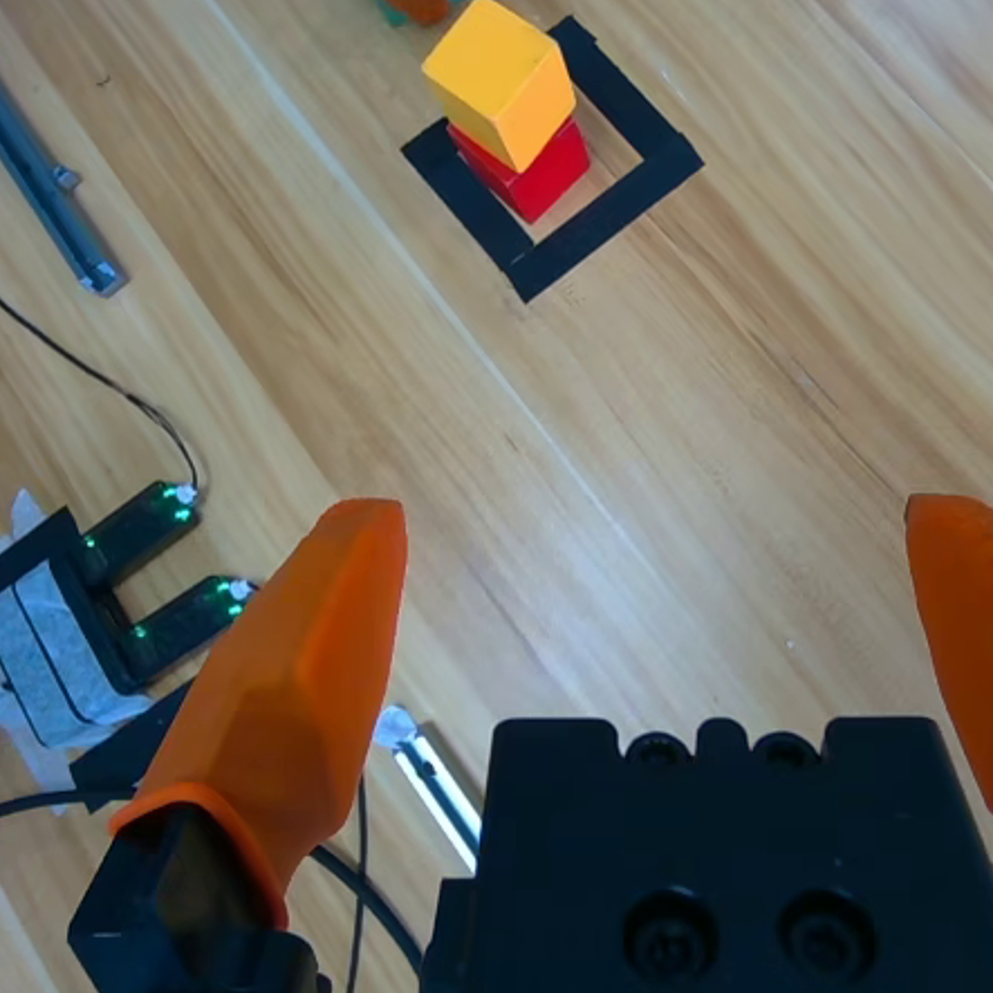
If I'm looking through this camera, how far away is the matte yellow cube @ 496,72?
Answer: 32.3 cm
Do you know how wide the matte yellow cube @ 496,72 is?
Answer: 5.5 cm
